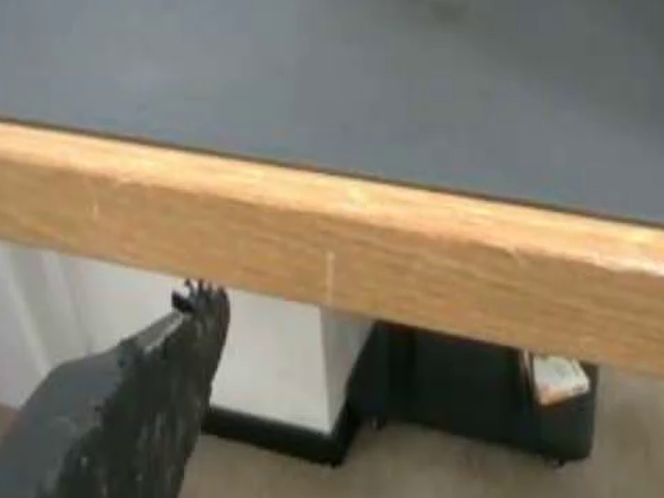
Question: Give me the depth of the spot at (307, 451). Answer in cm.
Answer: Around 122.5 centimeters

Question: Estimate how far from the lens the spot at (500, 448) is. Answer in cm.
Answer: Around 118.6 centimeters

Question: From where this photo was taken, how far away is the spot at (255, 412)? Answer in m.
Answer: Around 1.278 meters

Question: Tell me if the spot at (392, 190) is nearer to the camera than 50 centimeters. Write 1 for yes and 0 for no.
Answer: 1

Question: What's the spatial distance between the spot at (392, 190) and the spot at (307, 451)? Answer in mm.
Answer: Around 1064 millimeters

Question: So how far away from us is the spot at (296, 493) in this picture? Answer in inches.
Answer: Around 46.2 inches

